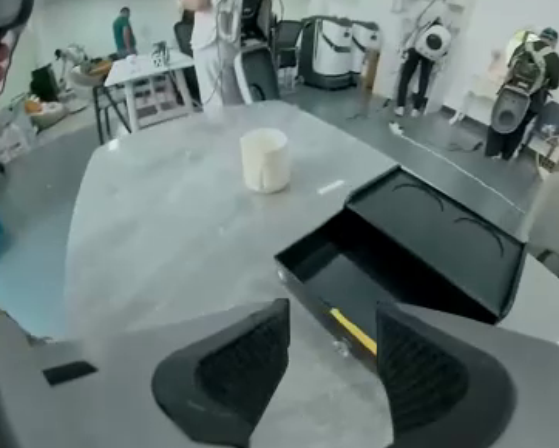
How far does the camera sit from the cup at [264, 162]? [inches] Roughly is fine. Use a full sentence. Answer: The cup at [264, 162] lies at roughly 15in from the camera.
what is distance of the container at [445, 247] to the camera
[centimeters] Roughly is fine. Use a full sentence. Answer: In camera coordinates, the container at [445, 247] has a depth of 25cm.
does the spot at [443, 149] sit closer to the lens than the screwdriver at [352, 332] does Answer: no
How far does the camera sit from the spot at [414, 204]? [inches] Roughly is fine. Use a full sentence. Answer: From the lens, the spot at [414, 204] is about 12in away.
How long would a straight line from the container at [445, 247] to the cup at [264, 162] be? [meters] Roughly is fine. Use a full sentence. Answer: The distance separating the container at [445, 247] and the cup at [264, 162] is roughly 0.30m.
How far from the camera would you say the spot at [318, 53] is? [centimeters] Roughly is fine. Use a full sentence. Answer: The spot at [318, 53] lies at roughly 283cm from the camera.
